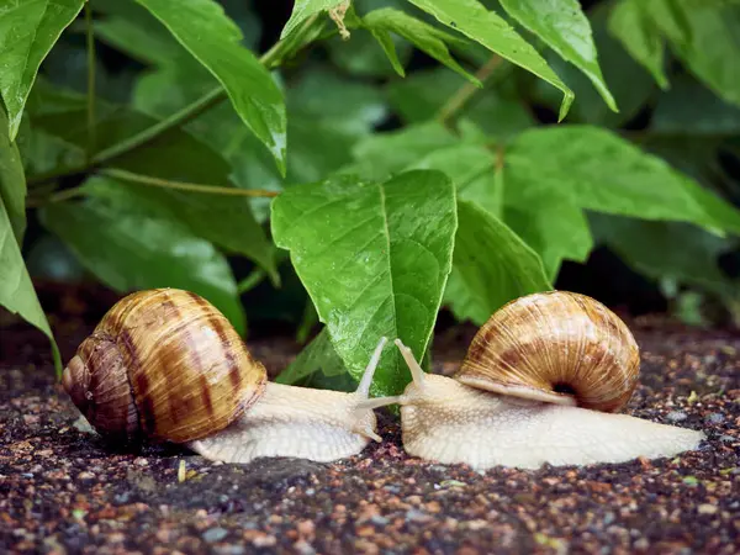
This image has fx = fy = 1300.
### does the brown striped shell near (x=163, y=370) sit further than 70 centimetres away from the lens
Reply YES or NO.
NO

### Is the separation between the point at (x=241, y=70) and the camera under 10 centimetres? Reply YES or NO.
NO

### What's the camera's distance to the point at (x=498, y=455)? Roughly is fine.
27 centimetres

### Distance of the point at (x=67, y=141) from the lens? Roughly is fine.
35 centimetres

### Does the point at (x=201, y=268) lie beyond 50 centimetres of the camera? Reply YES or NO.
NO

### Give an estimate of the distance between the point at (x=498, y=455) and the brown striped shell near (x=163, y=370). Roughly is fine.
7 centimetres

